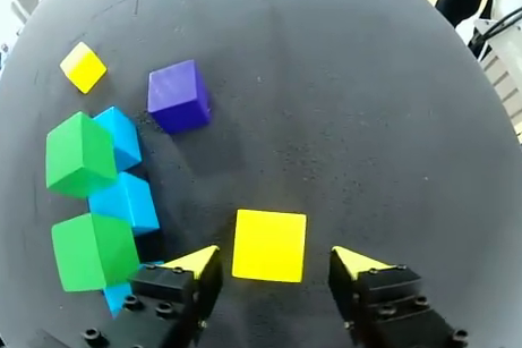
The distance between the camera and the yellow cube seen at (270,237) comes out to 10.0 centimetres.
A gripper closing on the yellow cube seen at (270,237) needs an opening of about 3.1 centimetres.
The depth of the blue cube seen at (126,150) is 12.2 centimetres.
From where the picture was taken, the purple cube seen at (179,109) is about 12.3 centimetres away.
